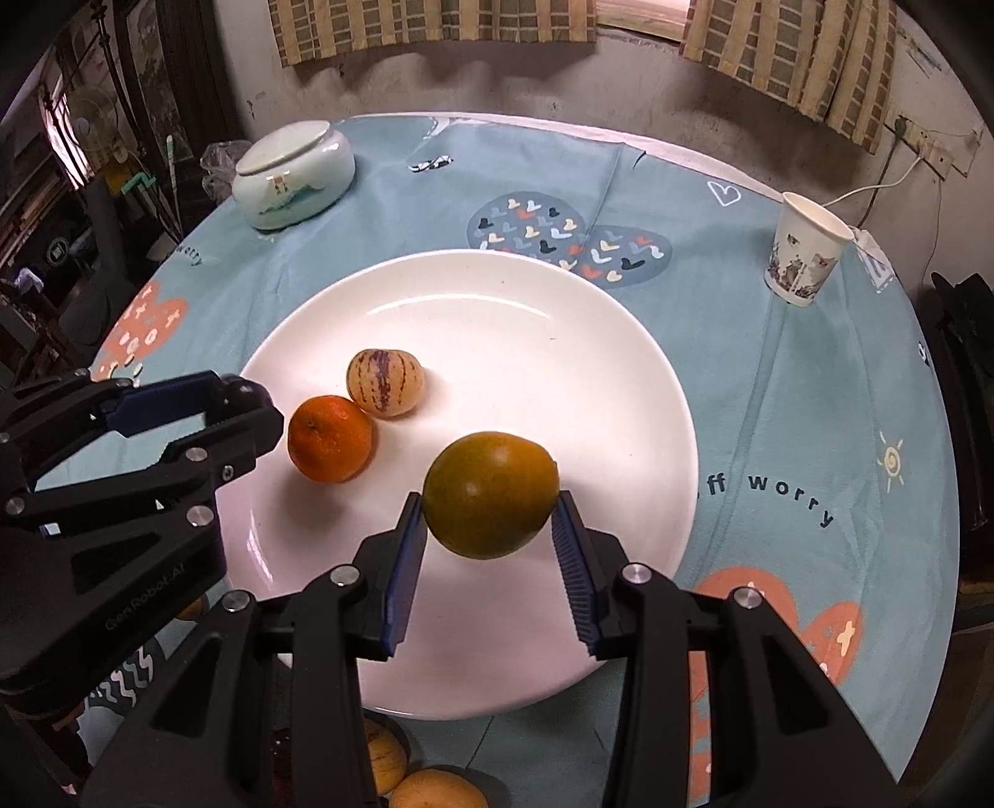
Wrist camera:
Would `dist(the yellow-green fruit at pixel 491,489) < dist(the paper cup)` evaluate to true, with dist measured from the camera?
yes
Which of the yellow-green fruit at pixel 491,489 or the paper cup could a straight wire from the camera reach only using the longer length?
the paper cup
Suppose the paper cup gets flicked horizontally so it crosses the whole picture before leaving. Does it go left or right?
left
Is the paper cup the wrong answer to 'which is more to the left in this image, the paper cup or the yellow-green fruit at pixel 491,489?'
yes
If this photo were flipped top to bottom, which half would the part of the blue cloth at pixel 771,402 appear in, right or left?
right
